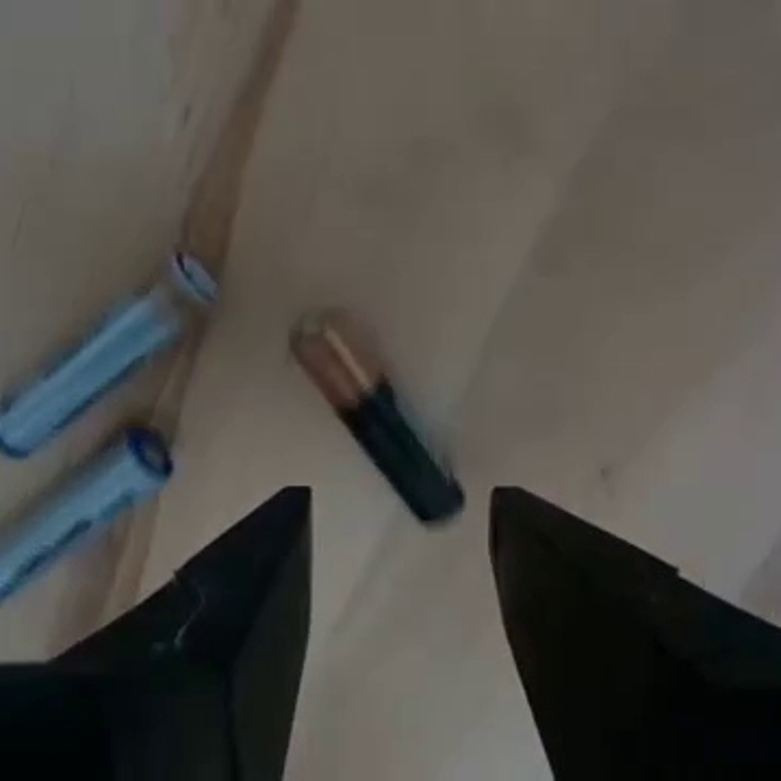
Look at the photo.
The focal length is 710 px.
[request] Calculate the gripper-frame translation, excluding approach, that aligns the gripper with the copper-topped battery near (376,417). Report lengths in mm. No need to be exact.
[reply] left 3, then up 10
